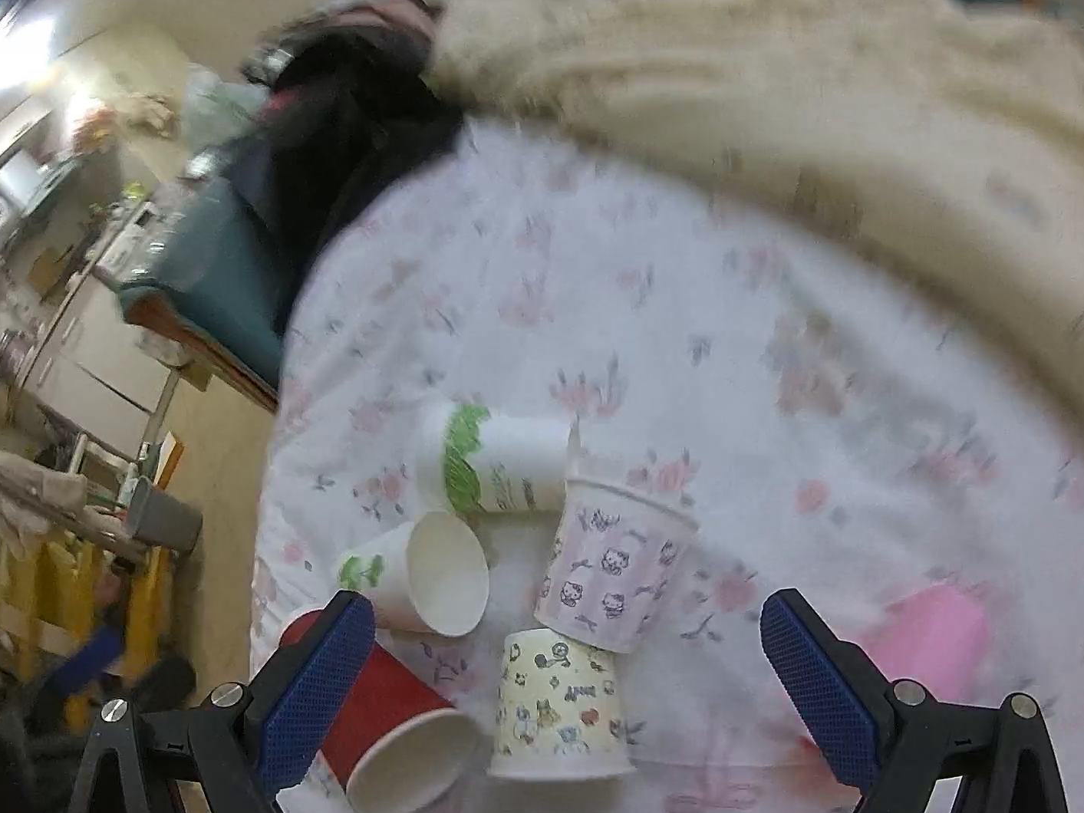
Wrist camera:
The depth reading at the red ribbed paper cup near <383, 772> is 20.1cm.
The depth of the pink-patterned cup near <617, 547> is 20.4cm.
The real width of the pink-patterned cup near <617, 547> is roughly 5.7cm.
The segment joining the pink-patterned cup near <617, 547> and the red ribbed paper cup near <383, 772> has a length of 17.9cm.
